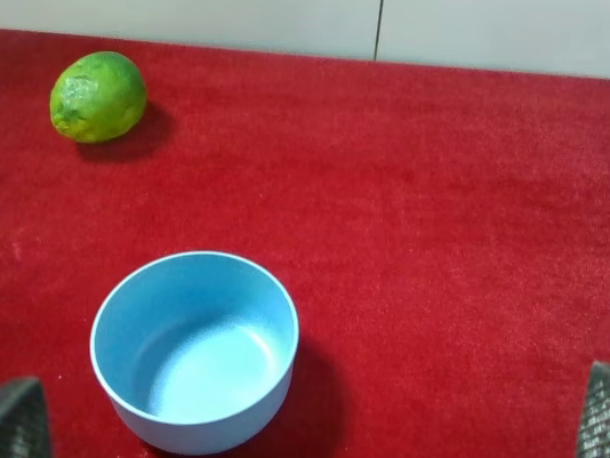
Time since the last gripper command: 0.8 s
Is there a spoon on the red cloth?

No, there is no spoon on the red cloth.

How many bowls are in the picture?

There is one bowl.

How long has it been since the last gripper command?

It has been 0.8 s since the last gripper command.

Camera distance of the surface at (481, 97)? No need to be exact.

Estimated at 64 centimeters.

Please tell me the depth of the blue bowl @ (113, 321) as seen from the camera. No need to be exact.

About 40 centimeters.

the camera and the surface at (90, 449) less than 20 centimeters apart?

No.

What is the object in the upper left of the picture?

It is a green lime.

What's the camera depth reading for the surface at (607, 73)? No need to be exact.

68 centimeters from the camera.

